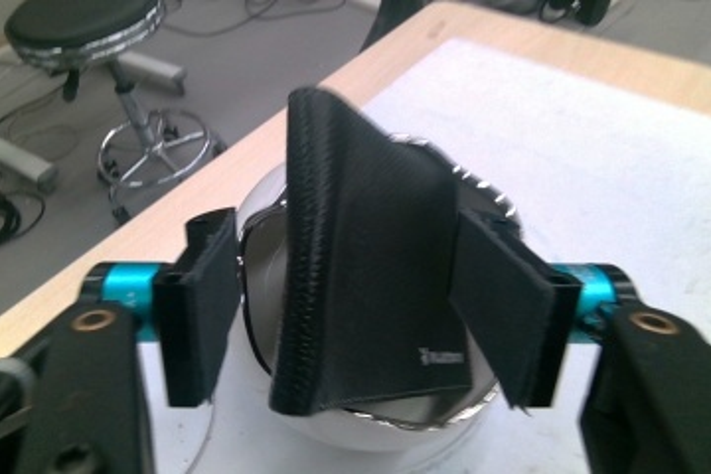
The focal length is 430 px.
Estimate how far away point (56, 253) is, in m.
1.152
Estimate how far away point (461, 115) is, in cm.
37.2
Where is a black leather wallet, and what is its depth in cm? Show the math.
Position in the image: (364, 277)
Edges: (371, 123), (371, 411)
Span in the image = 411 - 123 = 288 px
Actual span ≈ 9.7 cm
Depth = focal length · actual span / span in the image = 430 · 9.7 / 288 = 14.5 cm
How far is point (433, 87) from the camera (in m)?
0.400
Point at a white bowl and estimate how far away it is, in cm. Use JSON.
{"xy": [384, 437], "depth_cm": 15.2}
